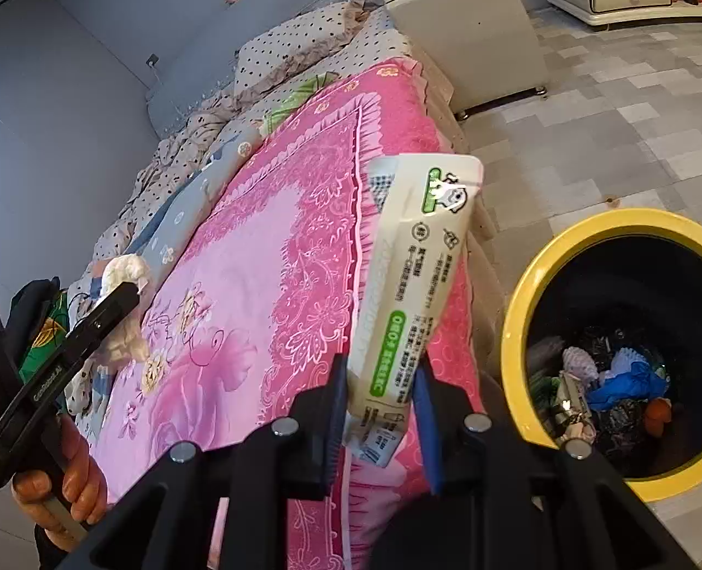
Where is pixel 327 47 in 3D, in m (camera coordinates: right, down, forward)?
(-0.132, -1.088, 1.267)

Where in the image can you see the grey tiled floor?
(650, 124)

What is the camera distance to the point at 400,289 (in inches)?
4.11

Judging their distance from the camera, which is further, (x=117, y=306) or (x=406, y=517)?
(x=406, y=517)

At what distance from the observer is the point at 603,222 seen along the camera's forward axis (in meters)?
0.260

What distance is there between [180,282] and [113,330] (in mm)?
590

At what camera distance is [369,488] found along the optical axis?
218mm

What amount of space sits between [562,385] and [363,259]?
1.007 feet

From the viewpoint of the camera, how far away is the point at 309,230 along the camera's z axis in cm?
44.8

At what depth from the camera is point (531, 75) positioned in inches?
37.82

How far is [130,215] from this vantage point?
5.326ft

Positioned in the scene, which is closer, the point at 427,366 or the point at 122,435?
the point at 427,366

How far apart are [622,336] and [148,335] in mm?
926

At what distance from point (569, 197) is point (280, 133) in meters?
0.817

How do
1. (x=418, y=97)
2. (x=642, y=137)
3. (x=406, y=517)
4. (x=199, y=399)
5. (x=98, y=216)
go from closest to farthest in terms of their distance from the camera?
(x=406, y=517)
(x=199, y=399)
(x=418, y=97)
(x=642, y=137)
(x=98, y=216)

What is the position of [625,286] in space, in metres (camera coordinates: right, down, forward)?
(0.314, 0.003, 0.291)

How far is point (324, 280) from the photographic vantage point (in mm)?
377

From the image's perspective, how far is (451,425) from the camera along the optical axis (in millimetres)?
81
